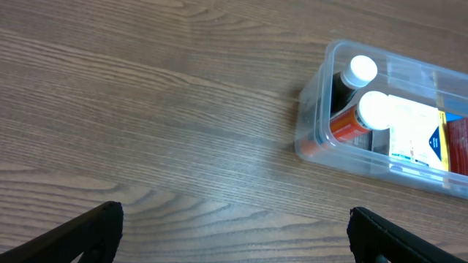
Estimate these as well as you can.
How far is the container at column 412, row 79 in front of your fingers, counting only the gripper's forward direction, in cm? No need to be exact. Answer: 23 centimetres.
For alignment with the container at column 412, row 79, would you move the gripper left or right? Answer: Right.
